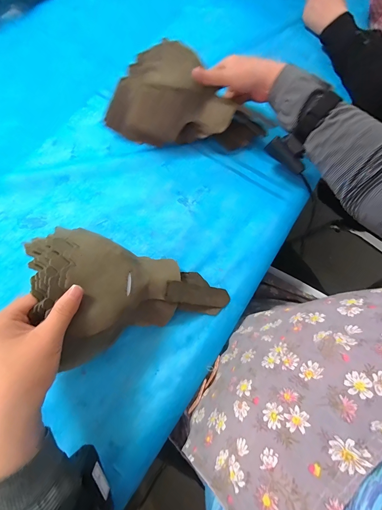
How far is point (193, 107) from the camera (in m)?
0.377
